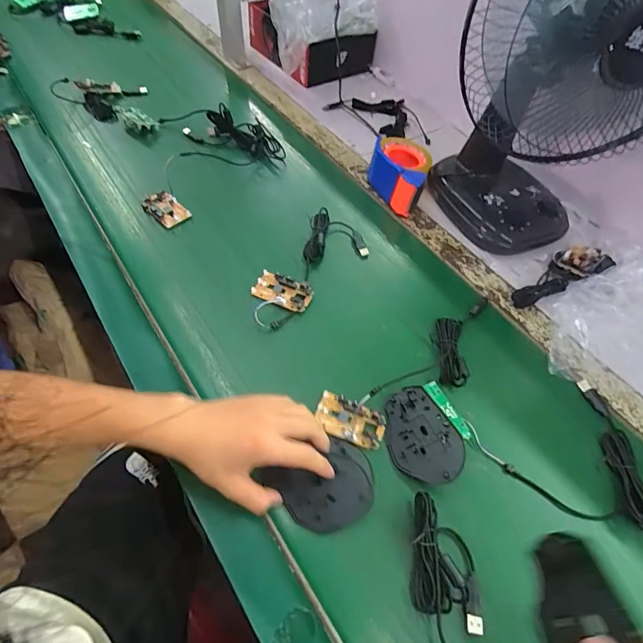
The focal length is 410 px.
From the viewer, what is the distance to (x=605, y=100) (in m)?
0.548

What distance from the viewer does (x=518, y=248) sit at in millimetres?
646

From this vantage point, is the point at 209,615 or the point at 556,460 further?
the point at 209,615

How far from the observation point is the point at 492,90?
54.0 centimetres

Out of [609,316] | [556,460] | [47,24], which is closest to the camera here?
[556,460]

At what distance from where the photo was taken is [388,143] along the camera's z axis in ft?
2.407

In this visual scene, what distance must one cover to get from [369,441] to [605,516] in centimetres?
26.0

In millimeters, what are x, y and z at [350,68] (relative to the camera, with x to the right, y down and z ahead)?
(68, -599, 973)

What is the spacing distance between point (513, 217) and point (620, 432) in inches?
13.52

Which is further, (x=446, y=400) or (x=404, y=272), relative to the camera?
(x=404, y=272)

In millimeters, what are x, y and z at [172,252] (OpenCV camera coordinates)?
(-237, -110, 653)

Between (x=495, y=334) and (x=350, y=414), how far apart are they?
23.6 centimetres

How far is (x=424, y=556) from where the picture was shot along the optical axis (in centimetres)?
38.9

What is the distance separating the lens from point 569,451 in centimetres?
47.7

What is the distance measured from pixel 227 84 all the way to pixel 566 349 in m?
0.984

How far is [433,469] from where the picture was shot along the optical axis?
434mm

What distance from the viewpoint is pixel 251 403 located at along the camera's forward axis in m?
0.426

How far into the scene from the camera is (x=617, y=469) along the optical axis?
1.491ft

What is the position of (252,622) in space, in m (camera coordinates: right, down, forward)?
(-0.060, 0.263, 0.359)

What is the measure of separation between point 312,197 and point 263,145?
16.0 cm

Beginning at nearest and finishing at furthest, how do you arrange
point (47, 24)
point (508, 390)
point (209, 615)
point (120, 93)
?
point (508, 390)
point (209, 615)
point (120, 93)
point (47, 24)

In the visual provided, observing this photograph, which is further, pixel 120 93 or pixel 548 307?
pixel 120 93

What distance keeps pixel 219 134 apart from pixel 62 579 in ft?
2.485
